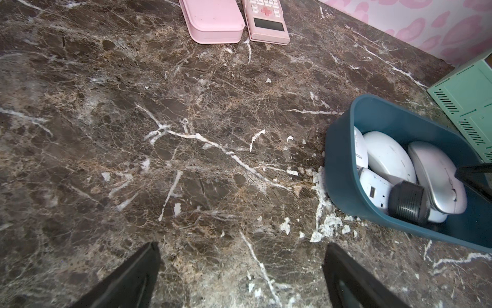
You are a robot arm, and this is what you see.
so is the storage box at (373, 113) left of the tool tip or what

No.

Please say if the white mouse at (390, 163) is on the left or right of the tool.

Right.

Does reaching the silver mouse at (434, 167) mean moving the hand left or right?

Right.

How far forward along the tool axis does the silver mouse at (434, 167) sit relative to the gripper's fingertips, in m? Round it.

Roughly 0.16 meters.

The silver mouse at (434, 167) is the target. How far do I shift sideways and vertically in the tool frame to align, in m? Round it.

0.30 meters to the right and 0.05 meters down.

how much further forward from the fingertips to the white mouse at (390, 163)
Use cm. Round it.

Roughly 16 centimeters.

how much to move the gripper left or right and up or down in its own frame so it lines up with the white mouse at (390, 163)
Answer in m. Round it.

0.23 meters to the right and 0.04 meters down.

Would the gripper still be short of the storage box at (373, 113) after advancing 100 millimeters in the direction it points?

Yes.

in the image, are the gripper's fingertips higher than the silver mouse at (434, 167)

No.

